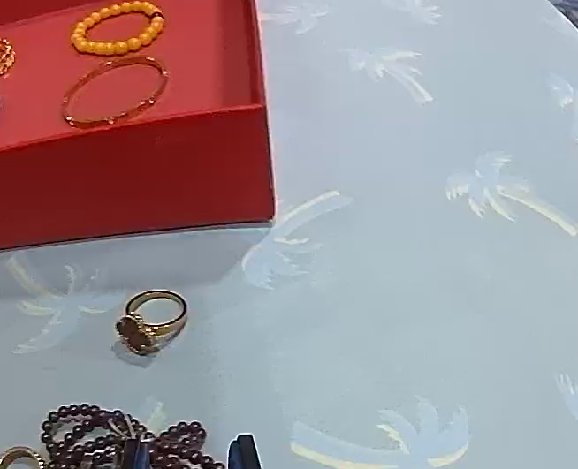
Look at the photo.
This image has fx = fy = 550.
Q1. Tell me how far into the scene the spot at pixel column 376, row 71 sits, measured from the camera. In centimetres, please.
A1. 26.6 centimetres

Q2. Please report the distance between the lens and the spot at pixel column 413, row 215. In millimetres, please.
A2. 202 millimetres

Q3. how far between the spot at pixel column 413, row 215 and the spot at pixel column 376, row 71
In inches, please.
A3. 3.9 inches

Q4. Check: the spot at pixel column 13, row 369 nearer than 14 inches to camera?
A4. yes

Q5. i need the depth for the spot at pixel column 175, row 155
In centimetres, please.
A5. 17.1 centimetres

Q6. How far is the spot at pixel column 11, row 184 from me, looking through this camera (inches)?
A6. 6.7 inches

